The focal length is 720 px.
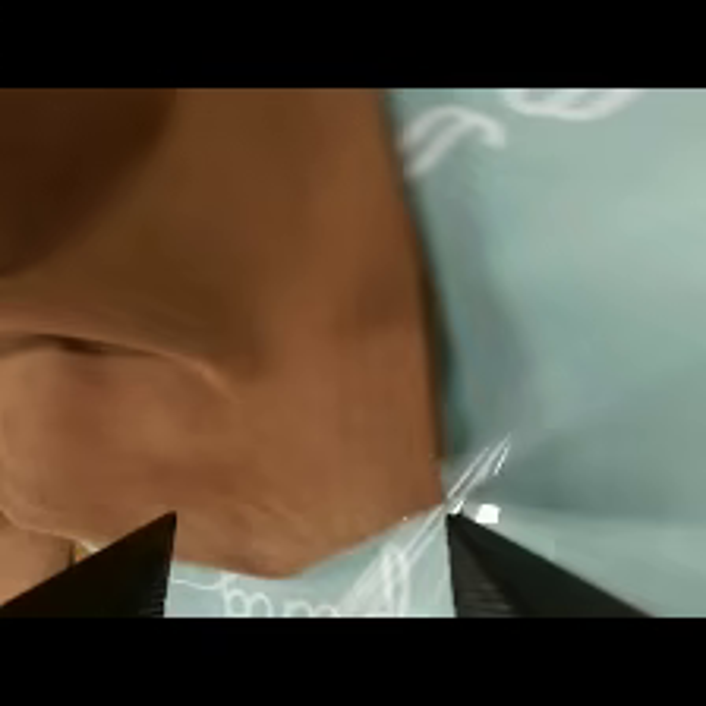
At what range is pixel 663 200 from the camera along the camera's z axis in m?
0.117

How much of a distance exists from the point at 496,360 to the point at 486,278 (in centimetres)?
1.9

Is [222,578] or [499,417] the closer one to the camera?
[499,417]

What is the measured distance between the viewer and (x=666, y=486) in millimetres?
144

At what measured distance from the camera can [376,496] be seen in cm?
19.3

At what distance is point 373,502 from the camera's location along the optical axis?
19.5cm

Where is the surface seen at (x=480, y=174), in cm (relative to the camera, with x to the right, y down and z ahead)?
(3.2, -4.0, 13.1)

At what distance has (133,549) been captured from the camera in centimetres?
16.6

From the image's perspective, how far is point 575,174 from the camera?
122mm

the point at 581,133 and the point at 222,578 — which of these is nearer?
the point at 581,133

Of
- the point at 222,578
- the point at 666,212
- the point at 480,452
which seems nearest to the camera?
the point at 666,212

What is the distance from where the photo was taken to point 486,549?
0.169m

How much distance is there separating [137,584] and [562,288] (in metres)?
0.109

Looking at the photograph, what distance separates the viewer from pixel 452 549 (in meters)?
0.190

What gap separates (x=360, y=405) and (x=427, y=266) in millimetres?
43

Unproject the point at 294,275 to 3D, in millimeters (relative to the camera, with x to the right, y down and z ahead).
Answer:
(-3, -27, 168)

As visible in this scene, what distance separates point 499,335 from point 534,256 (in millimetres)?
19

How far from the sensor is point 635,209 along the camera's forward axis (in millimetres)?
120

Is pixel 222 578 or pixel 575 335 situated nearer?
pixel 575 335

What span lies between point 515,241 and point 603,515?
2.52 inches

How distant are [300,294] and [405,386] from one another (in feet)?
0.107

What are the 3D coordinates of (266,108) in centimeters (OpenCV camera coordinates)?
(-0.8, -5.8, 14.8)

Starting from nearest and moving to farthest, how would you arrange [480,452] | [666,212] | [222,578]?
[666,212] < [480,452] < [222,578]
